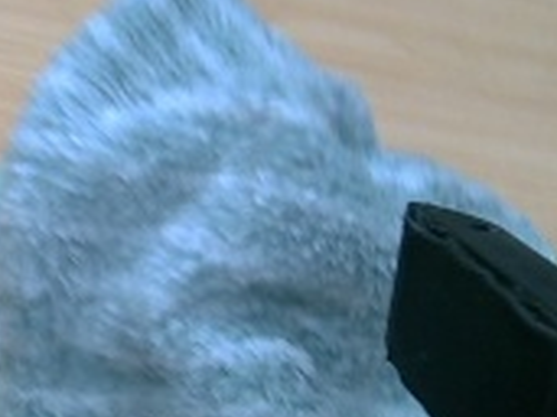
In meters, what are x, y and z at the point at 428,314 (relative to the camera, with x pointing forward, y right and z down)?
(0.095, 0.018, 0.013)

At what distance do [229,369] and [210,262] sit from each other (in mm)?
27

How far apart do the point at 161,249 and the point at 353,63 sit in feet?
0.41

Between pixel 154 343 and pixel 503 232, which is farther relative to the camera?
pixel 154 343

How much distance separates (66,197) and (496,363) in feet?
0.39

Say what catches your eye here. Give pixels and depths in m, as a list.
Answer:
- grey cloth (219, 327): 0.165 m

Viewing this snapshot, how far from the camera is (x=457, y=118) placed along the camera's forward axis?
0.26m

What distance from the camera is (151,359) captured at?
158mm

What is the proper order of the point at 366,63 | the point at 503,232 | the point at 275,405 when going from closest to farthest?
the point at 503,232, the point at 275,405, the point at 366,63

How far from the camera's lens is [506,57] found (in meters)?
0.29

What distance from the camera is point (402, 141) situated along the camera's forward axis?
0.799 ft

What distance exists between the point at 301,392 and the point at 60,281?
0.201 feet

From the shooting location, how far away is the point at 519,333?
0.08 m

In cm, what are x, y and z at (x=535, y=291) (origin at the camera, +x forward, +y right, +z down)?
(8.2, 2.6, 0.9)

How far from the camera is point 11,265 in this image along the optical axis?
163 millimetres

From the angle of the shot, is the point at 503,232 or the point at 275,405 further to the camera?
the point at 275,405

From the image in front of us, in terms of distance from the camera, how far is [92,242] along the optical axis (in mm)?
170

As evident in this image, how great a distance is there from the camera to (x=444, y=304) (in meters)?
0.09
